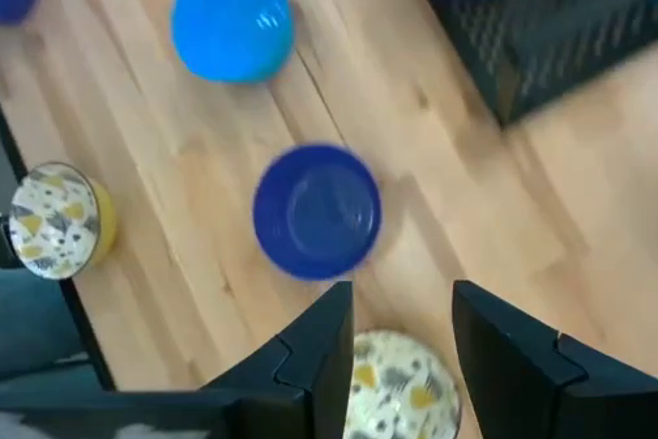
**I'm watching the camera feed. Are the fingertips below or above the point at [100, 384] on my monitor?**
above

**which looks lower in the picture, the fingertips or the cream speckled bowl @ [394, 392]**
the cream speckled bowl @ [394, 392]

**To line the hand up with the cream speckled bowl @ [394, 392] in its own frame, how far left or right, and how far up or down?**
right 0.9 cm, down 21.5 cm

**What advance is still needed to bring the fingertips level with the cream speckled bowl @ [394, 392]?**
21.2 cm

